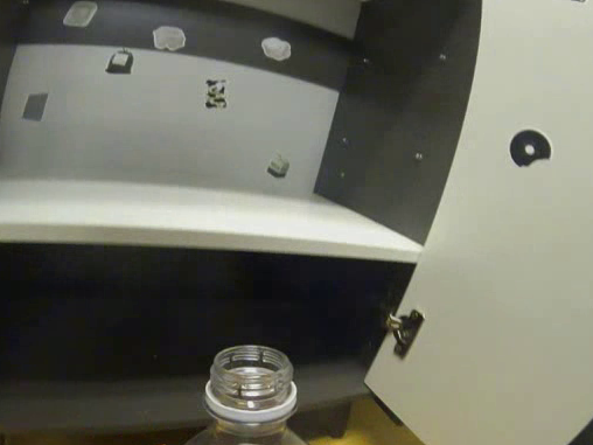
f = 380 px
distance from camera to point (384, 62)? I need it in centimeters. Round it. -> 51 centimeters.
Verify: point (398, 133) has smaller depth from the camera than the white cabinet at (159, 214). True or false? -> False.
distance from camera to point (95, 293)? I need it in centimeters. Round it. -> 45 centimeters.
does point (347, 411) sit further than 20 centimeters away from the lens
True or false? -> True.
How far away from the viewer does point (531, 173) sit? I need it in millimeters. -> 288 millimeters.
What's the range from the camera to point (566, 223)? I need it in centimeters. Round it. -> 25 centimeters.
